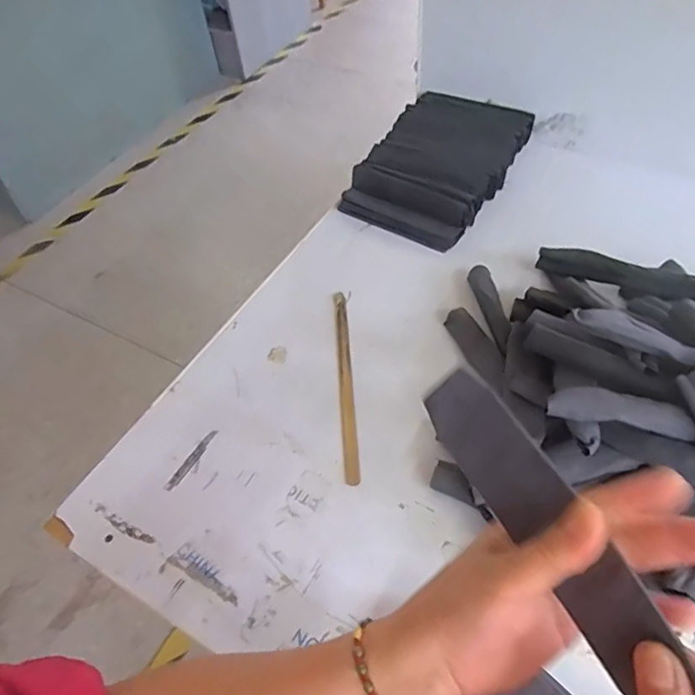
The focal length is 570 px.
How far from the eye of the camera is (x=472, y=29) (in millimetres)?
879

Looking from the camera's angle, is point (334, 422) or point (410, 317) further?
point (410, 317)

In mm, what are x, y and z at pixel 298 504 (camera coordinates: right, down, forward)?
(-51, 162, 583)

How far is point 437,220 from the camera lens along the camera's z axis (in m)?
0.818

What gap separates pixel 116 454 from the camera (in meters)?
0.629

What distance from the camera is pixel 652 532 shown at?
28.1 cm

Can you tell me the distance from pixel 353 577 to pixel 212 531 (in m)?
0.151

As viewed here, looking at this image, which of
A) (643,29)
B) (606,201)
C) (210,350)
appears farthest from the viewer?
(606,201)

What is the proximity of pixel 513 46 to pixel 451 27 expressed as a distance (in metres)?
0.100

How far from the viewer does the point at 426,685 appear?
292 mm

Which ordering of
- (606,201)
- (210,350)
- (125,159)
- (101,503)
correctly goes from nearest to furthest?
(101,503)
(210,350)
(606,201)
(125,159)

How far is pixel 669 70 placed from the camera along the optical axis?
820 millimetres

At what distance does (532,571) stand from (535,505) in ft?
0.103

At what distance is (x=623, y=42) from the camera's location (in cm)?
81.6

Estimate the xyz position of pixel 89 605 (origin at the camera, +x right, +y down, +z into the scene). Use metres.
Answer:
(-0.588, 0.588, 1.288)

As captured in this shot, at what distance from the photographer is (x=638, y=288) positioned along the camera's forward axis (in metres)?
0.687

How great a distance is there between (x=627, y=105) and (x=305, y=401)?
0.672 meters

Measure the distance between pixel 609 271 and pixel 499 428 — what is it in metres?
0.494

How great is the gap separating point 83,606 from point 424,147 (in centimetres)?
122.2

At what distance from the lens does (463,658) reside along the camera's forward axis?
0.286 meters

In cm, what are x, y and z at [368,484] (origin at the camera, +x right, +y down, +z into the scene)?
(2.1, 14.2, 58.6)

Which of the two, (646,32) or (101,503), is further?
(646,32)

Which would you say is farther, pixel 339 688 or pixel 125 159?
pixel 125 159
